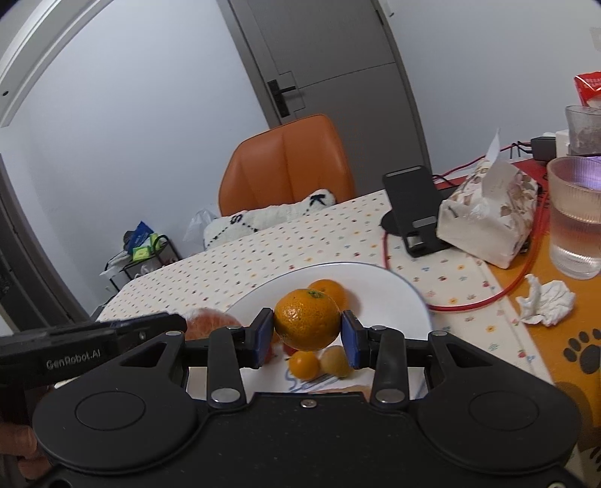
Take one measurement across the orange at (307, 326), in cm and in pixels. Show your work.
True span ≈ 3.1 cm
Endpoints: (307, 289), (307, 350)
Span in pixels = 350 − 289 = 61 px
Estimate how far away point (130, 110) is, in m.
1.44
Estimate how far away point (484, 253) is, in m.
0.24
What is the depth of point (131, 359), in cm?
6.7
